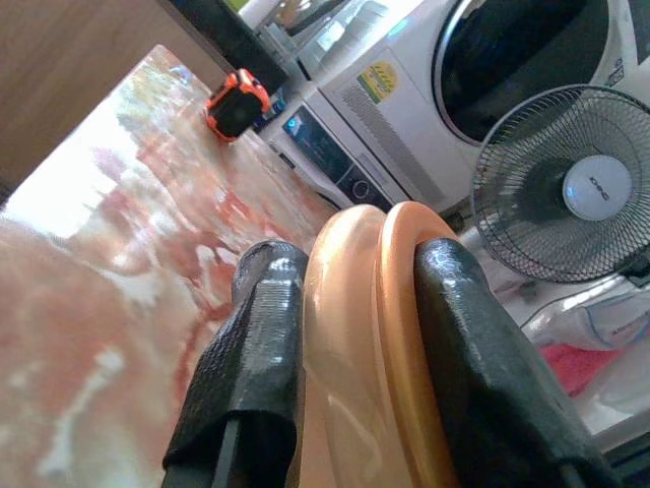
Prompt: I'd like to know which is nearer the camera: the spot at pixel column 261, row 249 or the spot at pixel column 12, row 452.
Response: The nearer one is the spot at pixel column 261, row 249.

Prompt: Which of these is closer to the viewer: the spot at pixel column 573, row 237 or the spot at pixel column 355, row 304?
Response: That would be the spot at pixel column 355, row 304.

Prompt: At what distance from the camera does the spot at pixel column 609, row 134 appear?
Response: Approximately 62.4 cm.

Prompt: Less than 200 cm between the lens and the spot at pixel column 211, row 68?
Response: yes

